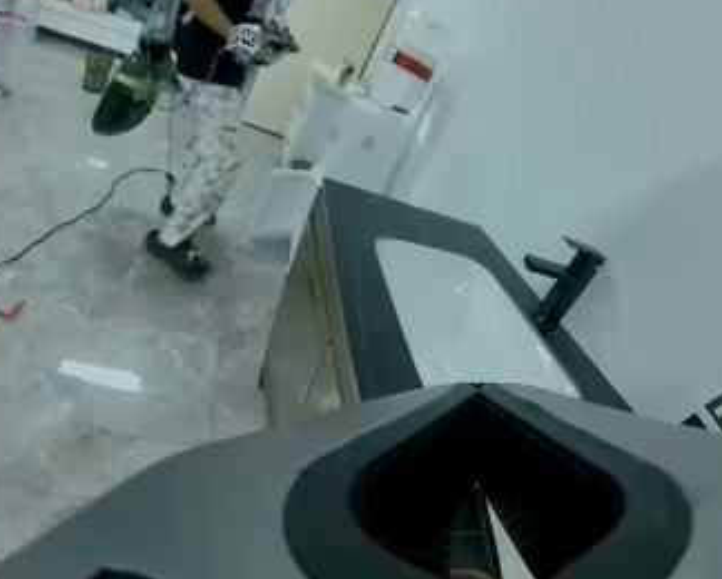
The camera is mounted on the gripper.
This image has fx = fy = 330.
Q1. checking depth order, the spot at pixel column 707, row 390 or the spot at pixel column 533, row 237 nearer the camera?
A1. The spot at pixel column 707, row 390

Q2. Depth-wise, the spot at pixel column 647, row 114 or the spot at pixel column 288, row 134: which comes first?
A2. The spot at pixel column 647, row 114

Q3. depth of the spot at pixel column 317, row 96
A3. Around 179 cm

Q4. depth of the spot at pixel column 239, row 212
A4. Around 183 cm

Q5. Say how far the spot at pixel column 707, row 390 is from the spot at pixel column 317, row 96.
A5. Around 209 cm

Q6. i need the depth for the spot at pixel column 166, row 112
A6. Around 242 cm

